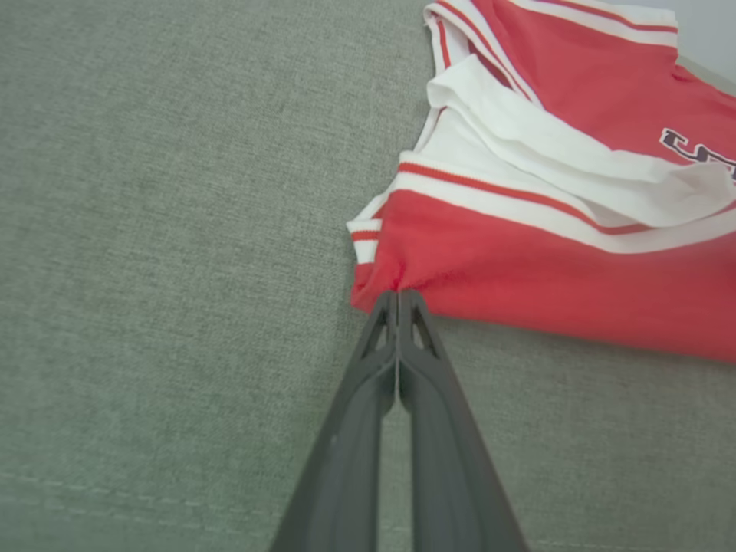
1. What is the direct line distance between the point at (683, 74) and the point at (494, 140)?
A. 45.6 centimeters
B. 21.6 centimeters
B
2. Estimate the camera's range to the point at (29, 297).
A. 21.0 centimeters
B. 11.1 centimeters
B
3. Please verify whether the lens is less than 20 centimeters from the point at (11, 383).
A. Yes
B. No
A
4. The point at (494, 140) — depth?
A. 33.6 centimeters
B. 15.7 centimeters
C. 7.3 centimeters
B
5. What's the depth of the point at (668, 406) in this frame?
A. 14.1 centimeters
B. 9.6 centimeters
A
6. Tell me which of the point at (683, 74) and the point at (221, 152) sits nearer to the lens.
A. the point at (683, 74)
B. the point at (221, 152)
B
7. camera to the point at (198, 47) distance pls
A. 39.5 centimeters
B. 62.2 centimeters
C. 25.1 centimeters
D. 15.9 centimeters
D
